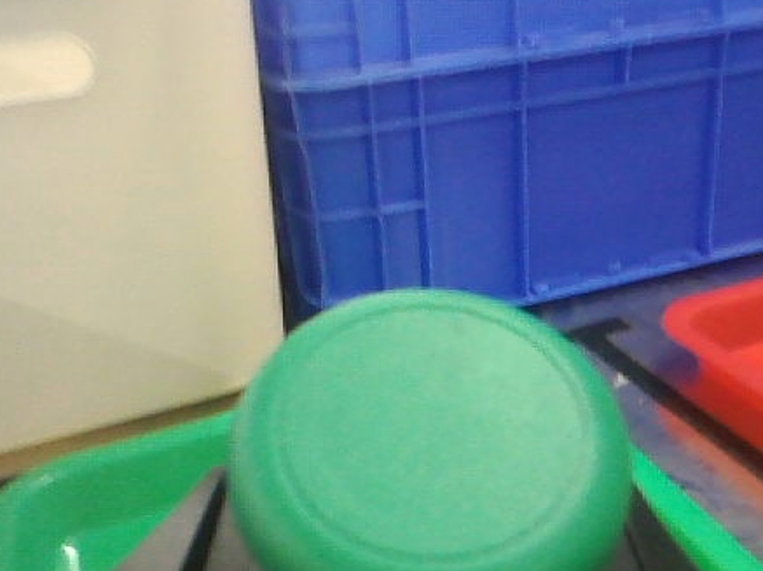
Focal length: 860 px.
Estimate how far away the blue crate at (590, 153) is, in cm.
56.6
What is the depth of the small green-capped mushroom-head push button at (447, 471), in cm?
7.8
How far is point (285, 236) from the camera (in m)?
0.531
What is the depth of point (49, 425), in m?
0.450
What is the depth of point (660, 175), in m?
0.560
